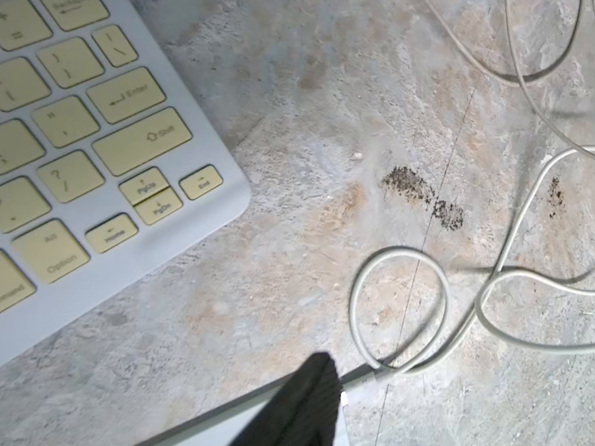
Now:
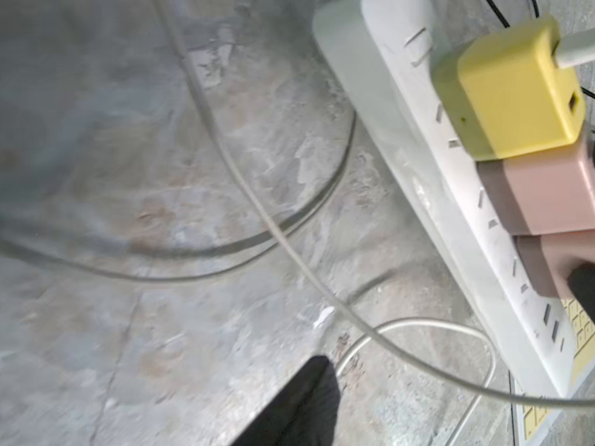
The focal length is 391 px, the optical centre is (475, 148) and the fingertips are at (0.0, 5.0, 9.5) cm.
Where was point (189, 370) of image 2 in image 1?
[484, 153]
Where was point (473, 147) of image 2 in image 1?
out of view
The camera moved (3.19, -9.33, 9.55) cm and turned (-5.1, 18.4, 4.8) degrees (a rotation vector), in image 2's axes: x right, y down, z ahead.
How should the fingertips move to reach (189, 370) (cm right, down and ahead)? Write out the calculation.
Same point in image 1: (484, 153)
Lens distortion: small
With the camera's turn undone = (484, 153) rotated by (5.1, -18.4, -4.8) degrees = (354, 122)
Disparity in y = 122 − 370 = -248 px
Pixels from centre = 122 − 148 = -26 px
Depth = (focal length × move down − pixels from centre × move ahead) ÷ disparity = (391 × (-9.33) − (-26) × 9.55) ÷ (-248) = (-3648.03 − (-248.3)) ÷ (-248) = -3399.73 ÷ (-248) = 13.7 cm
Right of the camera ≈ -10.1 cm
Down from the camera ≈ 7.3 cm
From the fingertips = (right, down, depth) − fingertips = (-10.1, 7.3, 13.7) − (0.0, 5.0, 9.5) = (-10.1, 2.3, 4.2) cm
Between the fingers? no
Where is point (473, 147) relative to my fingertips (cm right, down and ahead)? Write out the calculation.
Same point in image 1: out of view, so can't triangulate
Depth by eye ≈ 15.7 cm
Right of the camera = (x − centre x) × depth ÷ focal length = (473 − 475) × 15.7 ÷ 391 = -0.1 cm
Down from the camera = (y − centre y) × depth ÷ focal length = (147 − 148) × 15.7 ÷ 391 = 0.0 cm
From the fingertips = (right, down, depth) − fingertips = (-0.1, 0.0, 15.7) − (0.0, 5.0, 9.5) = (-0.1, -5.0, 6.2) cm
Between the fingers? no
